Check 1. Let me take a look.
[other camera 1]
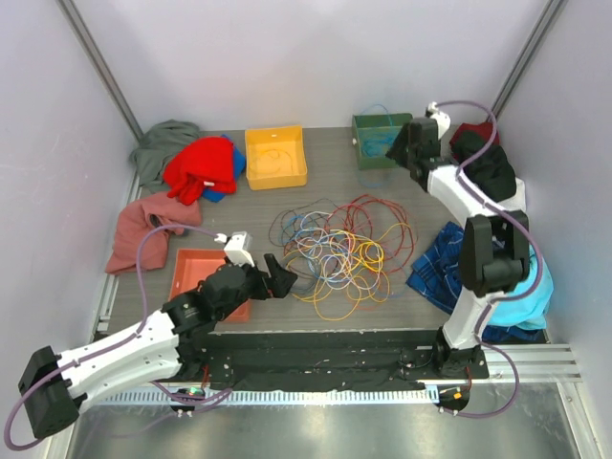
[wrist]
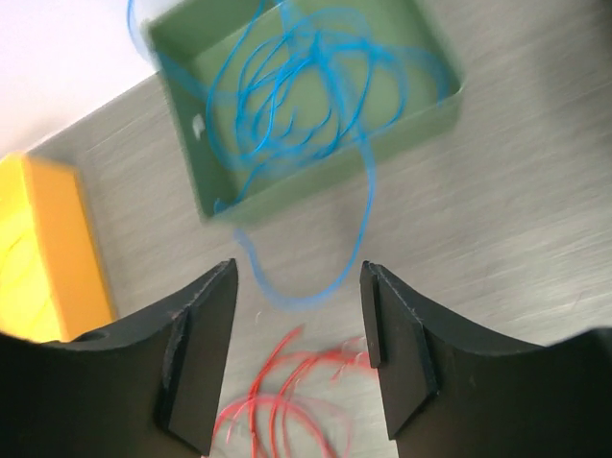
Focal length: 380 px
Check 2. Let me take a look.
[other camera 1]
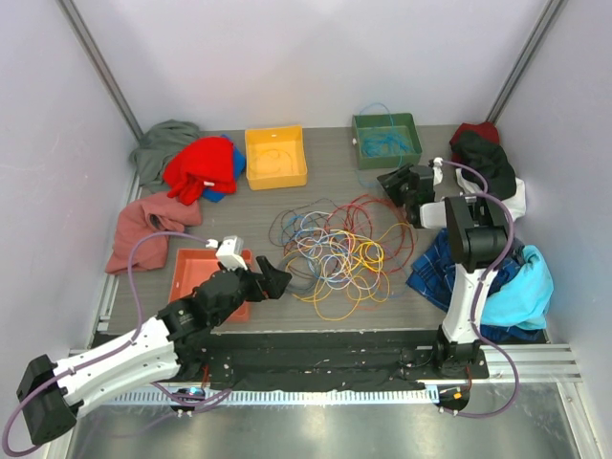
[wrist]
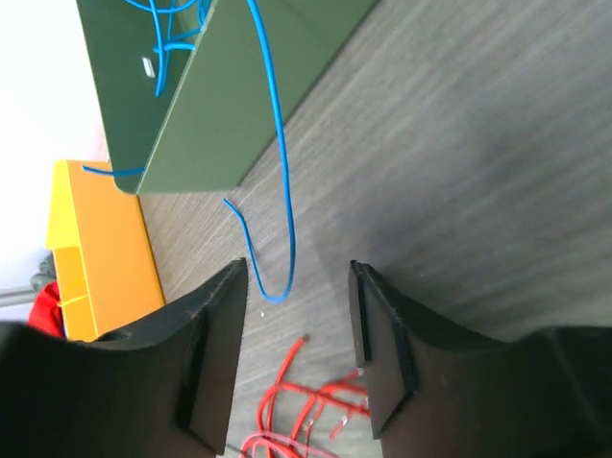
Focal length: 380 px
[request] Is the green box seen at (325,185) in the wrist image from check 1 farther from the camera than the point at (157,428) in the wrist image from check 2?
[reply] Yes
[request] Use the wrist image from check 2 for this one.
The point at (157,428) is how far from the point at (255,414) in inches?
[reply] Around 7 inches
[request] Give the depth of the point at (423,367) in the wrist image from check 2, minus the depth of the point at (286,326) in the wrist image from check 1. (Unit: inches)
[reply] -10 inches
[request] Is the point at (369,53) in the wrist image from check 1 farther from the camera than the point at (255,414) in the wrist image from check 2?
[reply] Yes
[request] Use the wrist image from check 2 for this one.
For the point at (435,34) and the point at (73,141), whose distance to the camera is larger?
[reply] The point at (73,141)
